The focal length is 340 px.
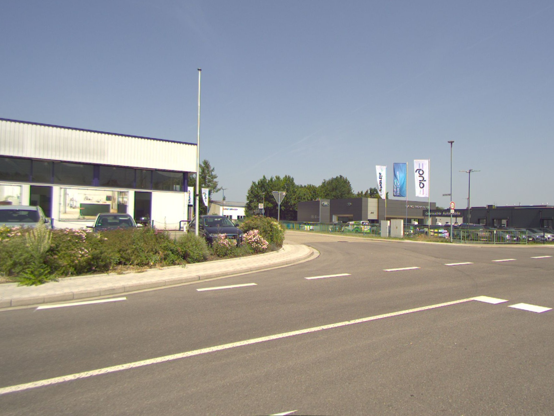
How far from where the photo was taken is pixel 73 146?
2312 centimetres

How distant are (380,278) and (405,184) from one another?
99.0 feet

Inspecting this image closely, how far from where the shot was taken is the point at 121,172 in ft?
124

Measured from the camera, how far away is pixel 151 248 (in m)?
10.5

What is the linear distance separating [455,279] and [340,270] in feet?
10.6

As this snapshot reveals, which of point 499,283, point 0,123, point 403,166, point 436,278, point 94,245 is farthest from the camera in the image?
point 403,166

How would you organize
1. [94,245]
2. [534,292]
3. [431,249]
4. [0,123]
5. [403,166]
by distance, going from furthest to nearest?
[403,166] → [0,123] → [431,249] → [94,245] → [534,292]

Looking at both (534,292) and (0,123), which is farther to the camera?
(0,123)

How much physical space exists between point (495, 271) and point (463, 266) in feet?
3.95

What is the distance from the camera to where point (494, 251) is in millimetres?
16302

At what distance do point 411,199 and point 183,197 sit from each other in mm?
57760

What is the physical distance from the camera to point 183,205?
26.7 metres

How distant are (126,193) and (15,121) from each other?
7.36 m

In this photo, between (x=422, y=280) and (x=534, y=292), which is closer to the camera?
(x=534, y=292)

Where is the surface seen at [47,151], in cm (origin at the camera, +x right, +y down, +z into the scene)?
(-1451, -342, 2251)

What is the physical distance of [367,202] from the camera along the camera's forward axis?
66864 mm

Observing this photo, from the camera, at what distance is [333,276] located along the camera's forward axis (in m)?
9.18

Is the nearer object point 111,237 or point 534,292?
point 534,292

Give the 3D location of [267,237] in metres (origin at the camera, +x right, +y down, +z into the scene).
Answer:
(-0.47, 1.39, 16.61)

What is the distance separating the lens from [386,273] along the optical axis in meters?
9.50

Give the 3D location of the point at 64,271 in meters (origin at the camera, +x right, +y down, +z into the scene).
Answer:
(-5.30, 1.54, 8.83)

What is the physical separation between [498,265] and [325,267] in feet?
19.0

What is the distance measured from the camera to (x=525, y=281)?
8001 millimetres
